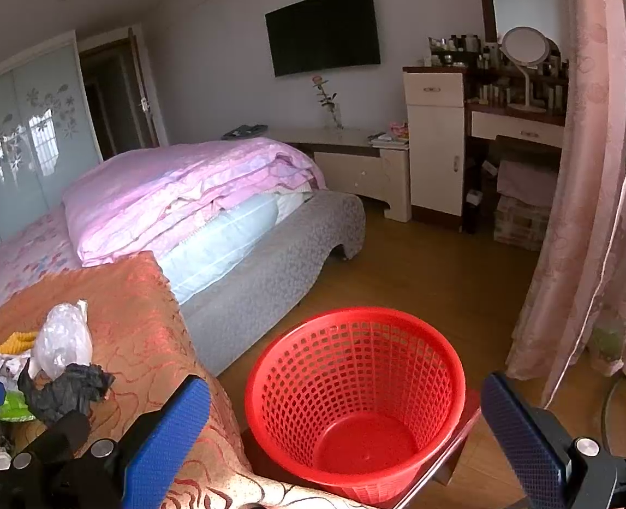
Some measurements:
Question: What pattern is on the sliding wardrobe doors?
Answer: Floral design

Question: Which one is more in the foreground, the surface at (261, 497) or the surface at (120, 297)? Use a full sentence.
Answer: Between the surface at (261, 497) and the surface at (120, 297), the lens is nearest to the surface at (261, 497).

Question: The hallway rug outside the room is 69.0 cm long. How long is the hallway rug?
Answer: The hallway rug is 69.0 cm long.

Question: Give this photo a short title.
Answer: Red basket in a bedroom

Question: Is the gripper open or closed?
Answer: Open

